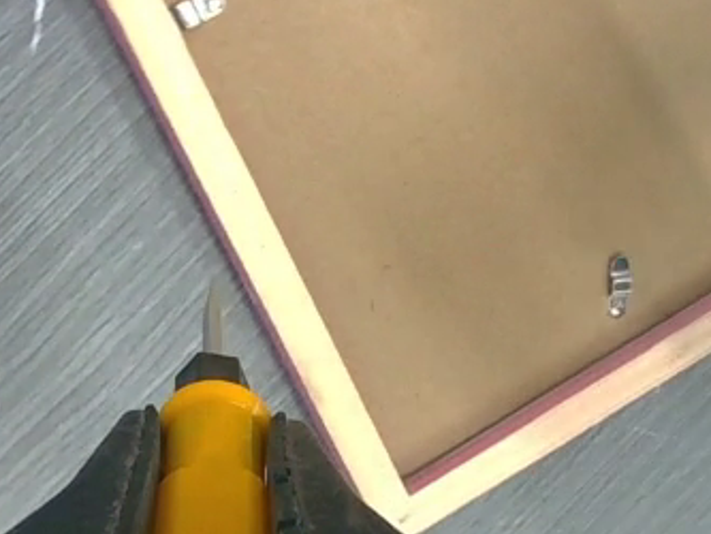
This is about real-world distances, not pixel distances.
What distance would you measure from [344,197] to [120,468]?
211 mm

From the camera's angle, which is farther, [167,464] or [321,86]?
[321,86]

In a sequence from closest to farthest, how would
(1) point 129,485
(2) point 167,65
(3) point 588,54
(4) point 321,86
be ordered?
(1) point 129,485
(2) point 167,65
(4) point 321,86
(3) point 588,54

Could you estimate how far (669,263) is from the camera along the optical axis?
1.192 ft

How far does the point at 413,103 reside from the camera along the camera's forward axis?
1.044 ft

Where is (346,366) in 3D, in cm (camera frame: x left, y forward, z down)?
(0.4, 32.3, 3.5)

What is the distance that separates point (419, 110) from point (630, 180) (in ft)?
0.285

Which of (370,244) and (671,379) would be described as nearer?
(370,244)

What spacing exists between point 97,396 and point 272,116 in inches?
4.31

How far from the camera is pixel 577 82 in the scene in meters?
0.339

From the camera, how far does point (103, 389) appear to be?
11.86 inches

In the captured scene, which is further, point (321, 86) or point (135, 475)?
point (321, 86)

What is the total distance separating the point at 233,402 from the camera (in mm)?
133

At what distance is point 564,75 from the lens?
337 mm

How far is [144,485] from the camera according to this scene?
10.7 centimetres

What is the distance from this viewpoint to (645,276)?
1.181ft

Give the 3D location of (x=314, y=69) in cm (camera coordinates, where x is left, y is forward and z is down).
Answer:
(1.4, 30.4, -6.4)

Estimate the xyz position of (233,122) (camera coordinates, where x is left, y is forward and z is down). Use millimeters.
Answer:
(40, 297, -46)

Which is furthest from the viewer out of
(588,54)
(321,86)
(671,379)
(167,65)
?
(671,379)

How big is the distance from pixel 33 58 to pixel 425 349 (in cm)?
16.5

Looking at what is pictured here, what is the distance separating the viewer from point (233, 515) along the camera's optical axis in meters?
0.104

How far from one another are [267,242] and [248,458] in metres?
0.176
